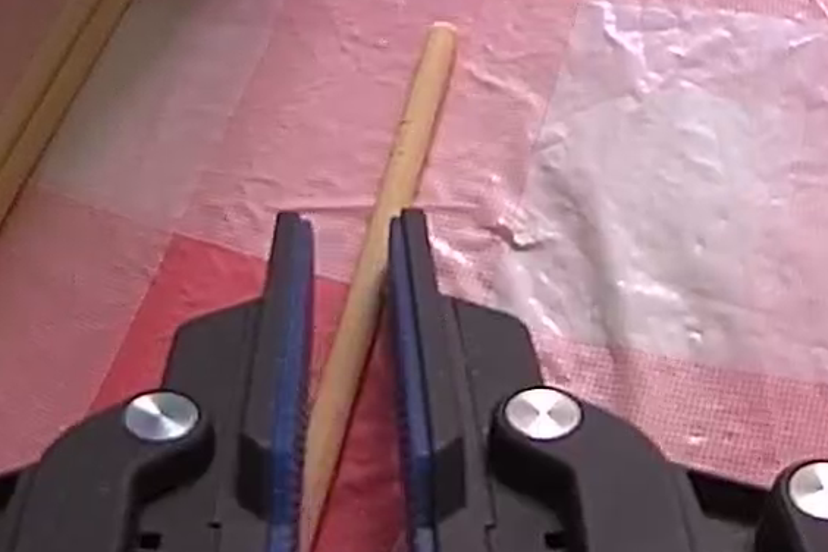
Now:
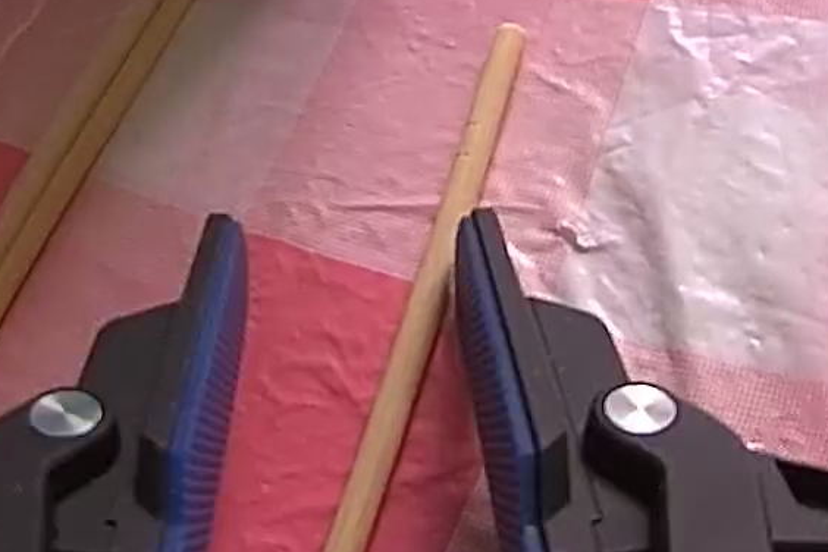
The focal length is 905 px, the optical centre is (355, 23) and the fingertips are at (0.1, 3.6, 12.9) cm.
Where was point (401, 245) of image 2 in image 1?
[336, 246]
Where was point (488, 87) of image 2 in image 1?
[421, 86]
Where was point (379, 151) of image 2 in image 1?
[314, 153]
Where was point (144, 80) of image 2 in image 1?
[80, 86]
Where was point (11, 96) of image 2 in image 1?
out of view
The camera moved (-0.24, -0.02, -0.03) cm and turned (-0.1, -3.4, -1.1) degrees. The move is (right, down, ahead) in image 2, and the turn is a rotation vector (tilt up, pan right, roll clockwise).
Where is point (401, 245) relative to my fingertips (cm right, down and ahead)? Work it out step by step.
Same point in image 1: (336, 246)
Lens distortion: small
Without the rotation = (336, 246) rotated by (0.1, 3.4, 1.1) degrees = (385, 245)
Shift in x = 385 - 401 = -16 px
Pixels from centre = 385 - 355 = 30 px
Depth = (focal length * move right - pixels from centre * move ahead) / shift = (905 * (-0.24) - 30 * (-0.03)) / (-16) = (-217.2 - (-0.9)) / (-16) = -216.3 / (-16) = 13.5 cm
Right of the camera = (x - centre x) * depth / focal length = (401 - 355) * 13.5 / 905 = 0.7 cm
Down from the camera = (y - centre y) * depth / focal length = (245 - 23) * 13.5 / 905 = 3.3 cm
From the fingertips = (right, down, depth) - fingertips = (0.7, 3.3, 13.5) - (0.1, 3.6, 12.9) = (0.6, -0.3, 0.6) cm
Is that point where the fingertips would close? maybe
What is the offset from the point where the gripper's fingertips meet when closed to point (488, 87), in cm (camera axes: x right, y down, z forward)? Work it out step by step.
Same point in image 1: (421, 86)
Lens distortion: small
Without the rotation = (421, 86) rotated by (0.1, 3.4, 1.1) degrees = (474, 87)
Shift in x = 474 - 488 = -14 px
Pixels from centre = 474 - 355 = 119 px
Depth = (focal length * move right - pixels from centre * move ahead) / shift = (905 * (-0.24) - 119 * (-0.03)) / (-14) = (-217.2 - (-3.57)) / (-14) = -213.63 / (-14) = 15.3 cm
Right of the camera = (x - centre x) * depth / focal length = (488 - 355) * 15.3 / 905 = 2.2 cm
Down from the camera = (y - centre y) * depth / focal length = (87 - 23) * 15.3 / 905 = 1.1 cm
From the fingertips = (right, down, depth) - fingertips = (2.2, 1.1, 15.3) - (0.1, 3.6, 12.9) = (2.1, -2.5, 2.4) cm
Is that point where the fingertips would close? no
